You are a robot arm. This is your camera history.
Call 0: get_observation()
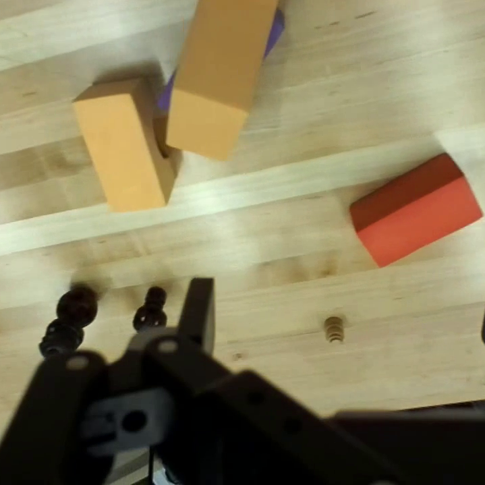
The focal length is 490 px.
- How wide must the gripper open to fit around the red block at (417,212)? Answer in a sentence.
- The red block at (417,212) has a width of 2.0 inches.
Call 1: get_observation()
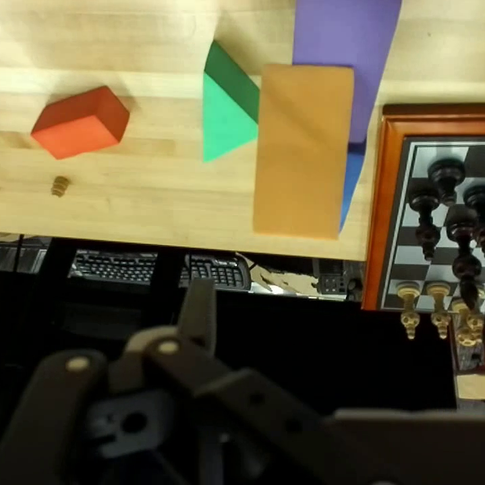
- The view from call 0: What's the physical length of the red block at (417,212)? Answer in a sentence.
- The estimate for the length of the red block at (417,212) is 3.0 inches.
